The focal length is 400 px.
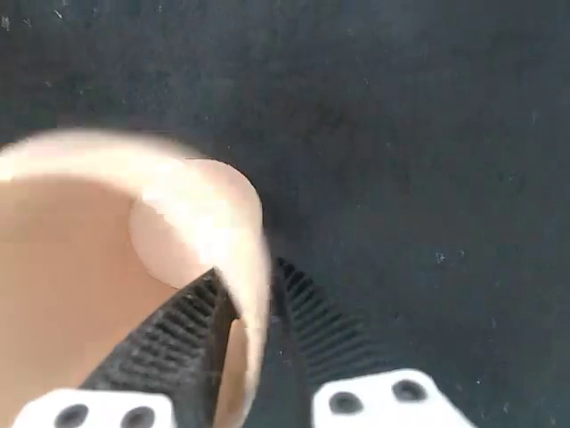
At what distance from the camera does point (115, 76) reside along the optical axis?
0.178 m

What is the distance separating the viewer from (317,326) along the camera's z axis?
0.097 m

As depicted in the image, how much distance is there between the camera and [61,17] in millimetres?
173

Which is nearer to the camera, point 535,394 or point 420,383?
point 420,383

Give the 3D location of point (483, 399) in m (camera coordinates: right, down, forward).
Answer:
(0.107, 0.101, 0.214)

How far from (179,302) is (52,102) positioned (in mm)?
126

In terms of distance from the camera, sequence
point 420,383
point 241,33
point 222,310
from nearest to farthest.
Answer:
point 420,383 → point 222,310 → point 241,33

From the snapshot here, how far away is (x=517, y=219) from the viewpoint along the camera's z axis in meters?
0.201

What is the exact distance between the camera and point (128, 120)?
18.1 cm

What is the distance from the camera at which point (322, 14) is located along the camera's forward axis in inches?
7.12

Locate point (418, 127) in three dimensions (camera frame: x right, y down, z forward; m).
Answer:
(0.065, -0.038, 0.191)

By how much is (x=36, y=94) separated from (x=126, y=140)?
0.137 ft

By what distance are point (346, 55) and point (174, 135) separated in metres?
0.086

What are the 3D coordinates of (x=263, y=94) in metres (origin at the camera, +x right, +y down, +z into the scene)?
(-0.008, -0.052, 0.183)

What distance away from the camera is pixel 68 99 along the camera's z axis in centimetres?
17.8

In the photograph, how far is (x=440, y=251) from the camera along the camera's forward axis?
201 millimetres

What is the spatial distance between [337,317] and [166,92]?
130 mm

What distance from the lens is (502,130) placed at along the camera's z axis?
194mm

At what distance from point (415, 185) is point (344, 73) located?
63 mm

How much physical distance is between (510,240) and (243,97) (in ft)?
0.487

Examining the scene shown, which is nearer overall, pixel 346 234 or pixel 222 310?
pixel 222 310

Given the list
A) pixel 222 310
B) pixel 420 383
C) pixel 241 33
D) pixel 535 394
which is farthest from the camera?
pixel 535 394

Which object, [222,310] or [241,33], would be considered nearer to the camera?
[222,310]
